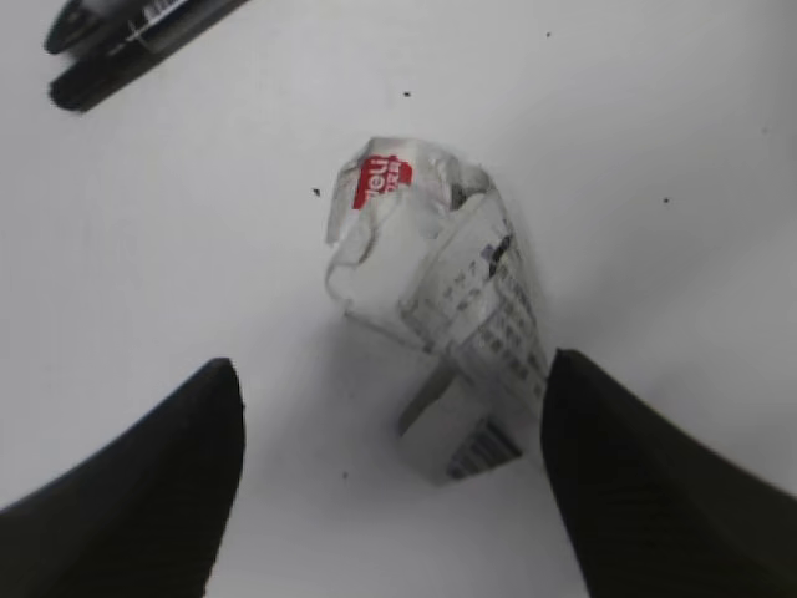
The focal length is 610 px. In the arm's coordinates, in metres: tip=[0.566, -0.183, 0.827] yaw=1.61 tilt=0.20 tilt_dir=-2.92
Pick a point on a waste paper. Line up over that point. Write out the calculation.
Waste paper: pixel (436, 288)
Spot straight below the gripper: (398, 329)
Error right in the image ≈ 0.010 m
Error up in the image ≈ 0.013 m
Image right, in the arm's axes = (cos(yaw), sin(yaw)) = (cos(1.61), sin(1.61)) = (-0.039, 0.999)
Image up, in the arm's axes = (-sin(yaw), cos(yaw)) = (-0.999, -0.039)
Move = error right · image right + error up · image up = 0.010 · (-0.039, 0.999) + 0.013 · (-0.999, -0.039) = (-0.013, 0.009) m
Goal = tip + move = (0.566, -0.183) + (-0.013, 0.009) = (0.553, -0.174) m
Length of the move = √((-0.013)² + 0.009²) = 0.016 m
Lined up to begin with (within 0.02 m)? 0.016 < 0.02, so yes
